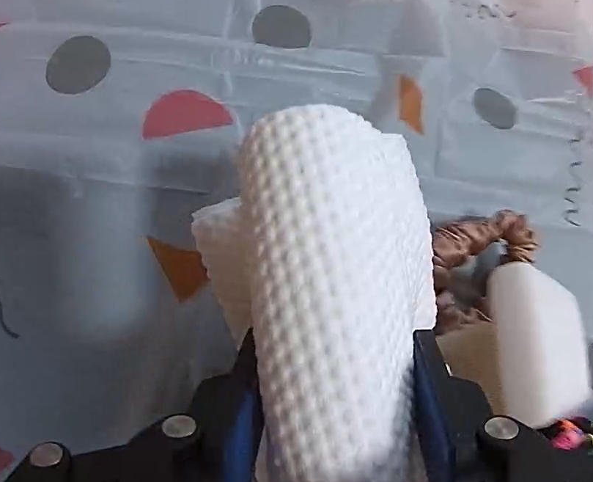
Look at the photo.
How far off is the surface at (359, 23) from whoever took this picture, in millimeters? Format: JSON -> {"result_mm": 217}
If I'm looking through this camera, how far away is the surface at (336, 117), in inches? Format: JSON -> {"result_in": 4.5}
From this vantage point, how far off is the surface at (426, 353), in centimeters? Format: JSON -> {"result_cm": 9.8}
